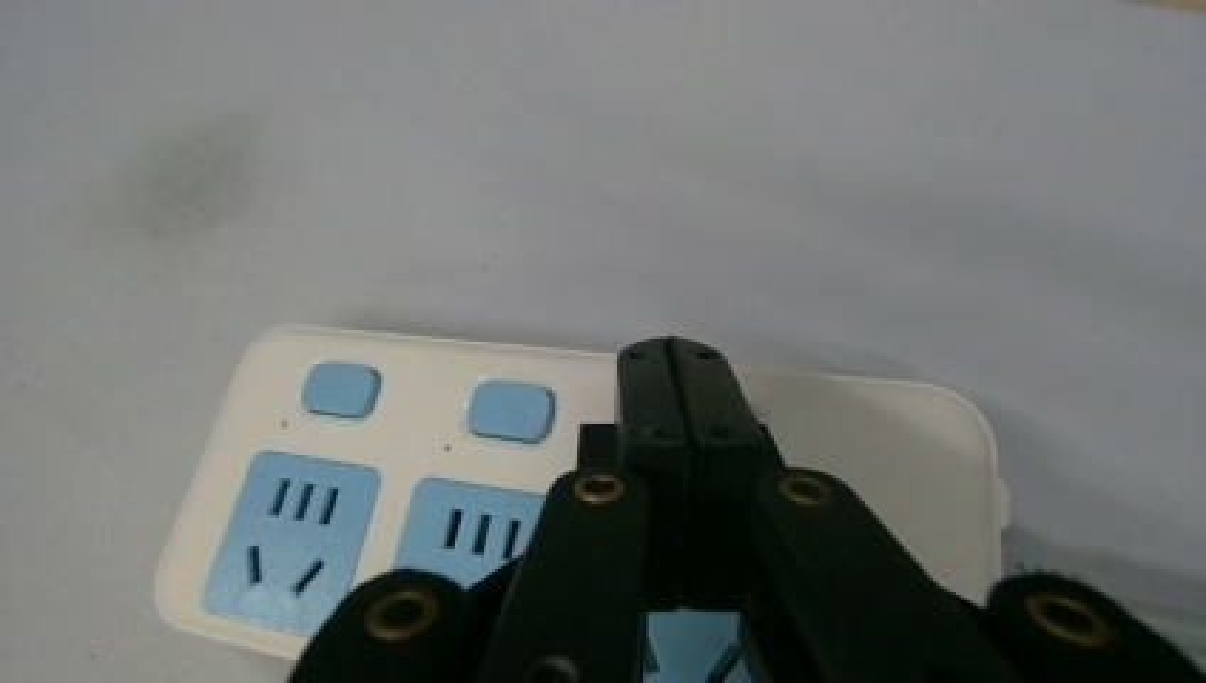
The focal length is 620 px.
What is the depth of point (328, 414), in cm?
13.8
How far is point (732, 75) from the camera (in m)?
0.18
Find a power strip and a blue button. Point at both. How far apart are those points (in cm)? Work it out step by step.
Power strip: pixel (356, 470), depth ≈ 13.2 cm
Blue button: pixel (510, 411), depth ≈ 12.9 cm
Offset across the image ≈ 3.6 cm
Depth offset = 13.2 - 12.9 = 0.3 cm
Distance = sqrt(offset across the image^2 + depth offset^2) = sqrt(3.6^2 + 0.3^2) = 3.6 cm
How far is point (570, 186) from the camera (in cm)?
18.3
